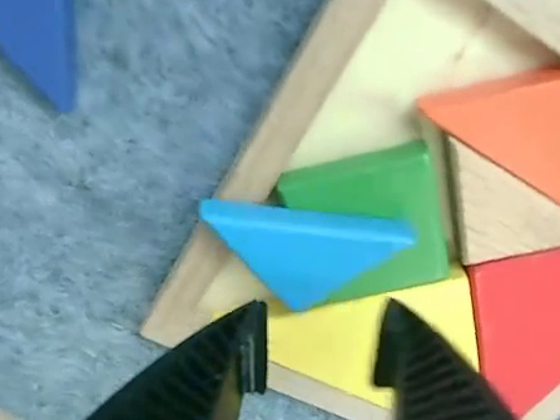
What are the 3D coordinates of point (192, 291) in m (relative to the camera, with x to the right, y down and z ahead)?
(-0.022, 0.020, 0.141)

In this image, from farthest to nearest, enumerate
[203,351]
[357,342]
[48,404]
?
[48,404] → [357,342] → [203,351]

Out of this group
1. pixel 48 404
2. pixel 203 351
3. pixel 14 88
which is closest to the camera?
pixel 203 351

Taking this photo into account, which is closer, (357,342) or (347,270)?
(347,270)

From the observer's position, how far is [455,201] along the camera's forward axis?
0.129 metres

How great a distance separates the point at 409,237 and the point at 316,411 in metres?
0.079

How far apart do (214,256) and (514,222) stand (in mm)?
71

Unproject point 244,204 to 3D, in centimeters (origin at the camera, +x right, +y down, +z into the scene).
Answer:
(-0.8, -0.1, 12.3)

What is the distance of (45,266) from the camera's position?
0.487ft

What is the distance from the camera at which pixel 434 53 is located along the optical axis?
11.8 cm

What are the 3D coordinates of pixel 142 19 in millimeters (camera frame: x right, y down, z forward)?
(-28, -39, 118)

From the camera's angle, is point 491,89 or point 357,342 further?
point 357,342

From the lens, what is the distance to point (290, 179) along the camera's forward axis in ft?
0.416

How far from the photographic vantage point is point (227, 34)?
119 millimetres

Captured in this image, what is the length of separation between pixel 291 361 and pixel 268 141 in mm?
64

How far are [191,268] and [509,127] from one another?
80mm

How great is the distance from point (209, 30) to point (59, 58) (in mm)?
30

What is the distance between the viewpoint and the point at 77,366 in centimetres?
16.4

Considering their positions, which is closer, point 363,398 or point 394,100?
point 394,100

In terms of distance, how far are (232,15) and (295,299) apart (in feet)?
0.211

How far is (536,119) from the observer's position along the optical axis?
0.383 feet

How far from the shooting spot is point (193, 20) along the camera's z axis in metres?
0.118

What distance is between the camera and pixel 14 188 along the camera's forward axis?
13.8 cm
